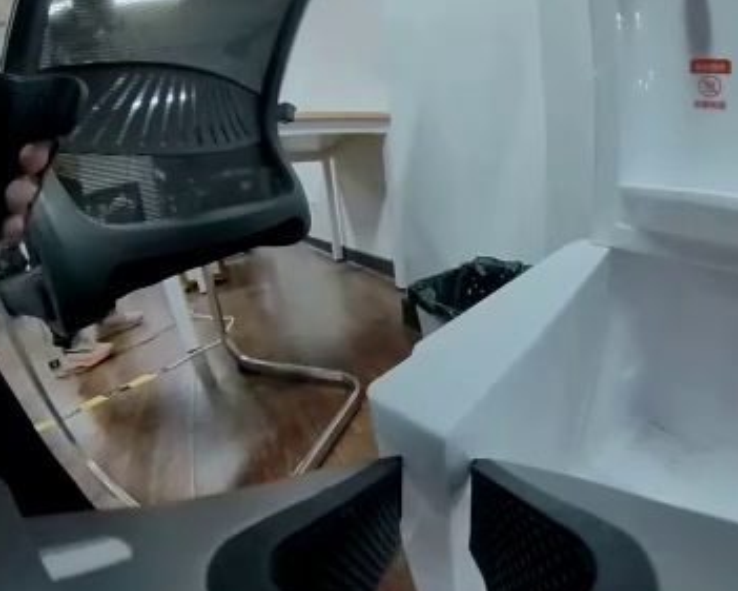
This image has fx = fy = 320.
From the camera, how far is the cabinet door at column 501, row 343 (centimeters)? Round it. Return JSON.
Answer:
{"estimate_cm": 12}
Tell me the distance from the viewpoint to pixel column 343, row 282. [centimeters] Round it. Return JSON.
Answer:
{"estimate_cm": 166}
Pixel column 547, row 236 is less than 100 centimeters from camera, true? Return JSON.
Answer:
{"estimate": true}
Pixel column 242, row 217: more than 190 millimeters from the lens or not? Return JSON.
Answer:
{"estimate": true}
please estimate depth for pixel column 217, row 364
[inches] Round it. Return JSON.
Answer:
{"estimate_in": 37}
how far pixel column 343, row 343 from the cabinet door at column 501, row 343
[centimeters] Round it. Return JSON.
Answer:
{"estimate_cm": 89}
